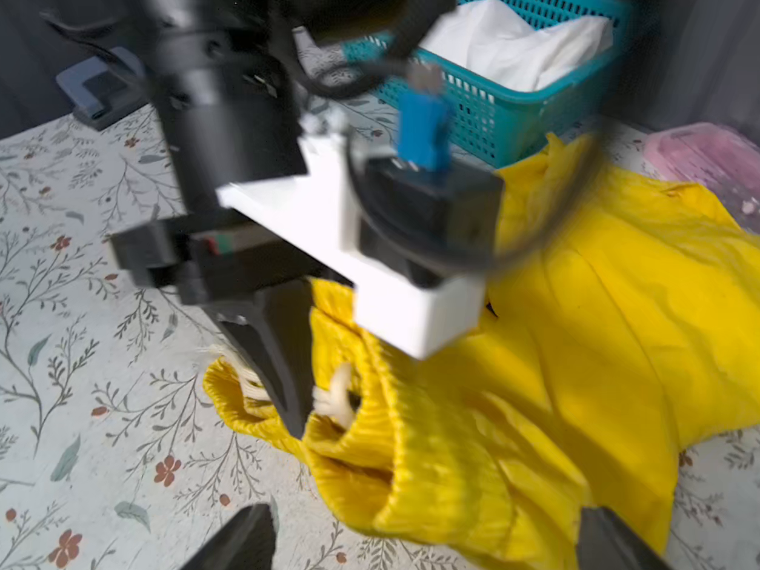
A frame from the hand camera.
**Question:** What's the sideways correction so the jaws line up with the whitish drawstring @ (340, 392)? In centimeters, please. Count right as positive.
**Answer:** -3.5

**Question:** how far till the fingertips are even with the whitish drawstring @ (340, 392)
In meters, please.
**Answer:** 0.062

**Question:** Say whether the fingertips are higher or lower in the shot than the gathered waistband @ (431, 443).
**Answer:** lower

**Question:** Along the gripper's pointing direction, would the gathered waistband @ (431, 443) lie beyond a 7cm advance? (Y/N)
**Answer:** N

